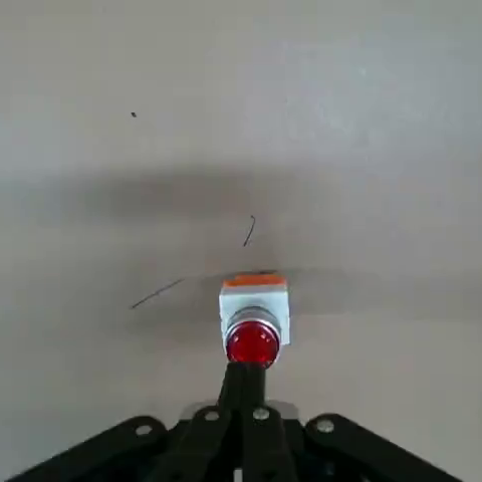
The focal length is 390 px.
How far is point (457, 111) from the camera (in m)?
0.229
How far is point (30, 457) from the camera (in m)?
0.285
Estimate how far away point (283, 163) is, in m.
0.236
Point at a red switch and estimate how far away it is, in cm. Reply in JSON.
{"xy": [253, 332], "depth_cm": 18.4}
